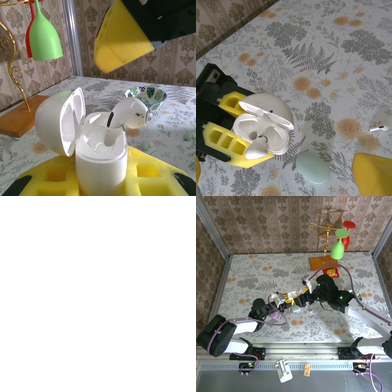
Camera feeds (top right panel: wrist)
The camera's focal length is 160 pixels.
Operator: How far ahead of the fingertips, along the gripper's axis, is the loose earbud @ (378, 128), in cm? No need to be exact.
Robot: 17
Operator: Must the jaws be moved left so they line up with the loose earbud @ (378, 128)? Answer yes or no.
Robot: no
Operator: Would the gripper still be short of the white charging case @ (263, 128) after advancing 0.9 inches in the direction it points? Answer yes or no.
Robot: yes
